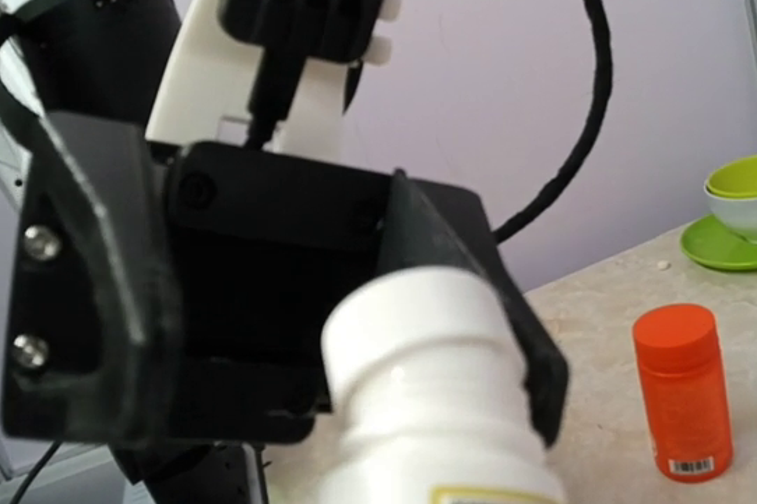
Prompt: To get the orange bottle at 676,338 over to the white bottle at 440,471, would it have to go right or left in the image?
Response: Left.

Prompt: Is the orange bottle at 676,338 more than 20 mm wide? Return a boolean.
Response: True

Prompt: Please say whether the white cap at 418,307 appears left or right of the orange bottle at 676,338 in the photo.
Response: Left.

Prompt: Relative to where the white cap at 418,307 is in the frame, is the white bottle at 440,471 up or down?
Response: Down.

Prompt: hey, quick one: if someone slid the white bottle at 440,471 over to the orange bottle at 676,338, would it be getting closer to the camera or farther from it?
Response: Farther.

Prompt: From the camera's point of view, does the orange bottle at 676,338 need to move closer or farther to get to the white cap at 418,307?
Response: Closer.

